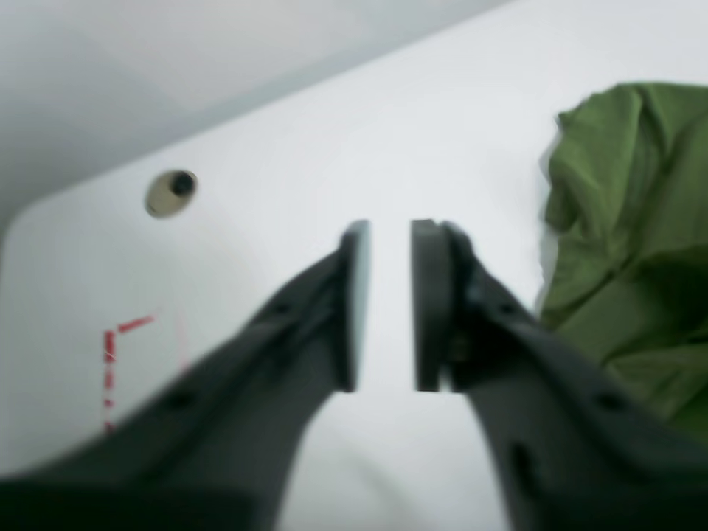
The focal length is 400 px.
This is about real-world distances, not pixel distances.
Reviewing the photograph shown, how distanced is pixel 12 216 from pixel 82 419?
0.362 meters

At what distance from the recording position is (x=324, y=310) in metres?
0.090

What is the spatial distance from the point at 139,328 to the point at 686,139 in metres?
0.537

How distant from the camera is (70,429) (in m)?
0.409

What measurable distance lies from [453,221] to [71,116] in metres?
0.460

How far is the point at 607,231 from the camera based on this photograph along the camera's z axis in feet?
0.968

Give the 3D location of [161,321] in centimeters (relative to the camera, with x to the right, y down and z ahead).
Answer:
(-19.1, 5.7, 42.5)

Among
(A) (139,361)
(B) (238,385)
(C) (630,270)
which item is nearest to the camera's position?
(B) (238,385)

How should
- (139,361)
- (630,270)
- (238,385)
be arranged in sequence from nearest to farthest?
(238,385), (630,270), (139,361)

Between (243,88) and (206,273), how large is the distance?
242 millimetres

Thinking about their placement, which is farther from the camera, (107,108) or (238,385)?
(107,108)

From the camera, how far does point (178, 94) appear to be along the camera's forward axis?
50.4 cm

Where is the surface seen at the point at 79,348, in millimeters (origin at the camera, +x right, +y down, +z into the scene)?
(-282, 86, 447)

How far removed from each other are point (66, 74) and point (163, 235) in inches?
7.69

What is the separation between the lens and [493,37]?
1.383ft

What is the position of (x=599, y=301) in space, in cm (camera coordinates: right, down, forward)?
(18.0, 2.6, 27.3)

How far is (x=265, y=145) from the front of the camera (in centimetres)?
47.2

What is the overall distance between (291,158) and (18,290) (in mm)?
362

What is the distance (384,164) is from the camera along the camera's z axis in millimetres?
407

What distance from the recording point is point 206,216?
0.461m

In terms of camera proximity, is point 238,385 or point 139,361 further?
point 139,361

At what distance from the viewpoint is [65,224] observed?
0.535 meters

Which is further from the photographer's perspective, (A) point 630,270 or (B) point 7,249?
(B) point 7,249
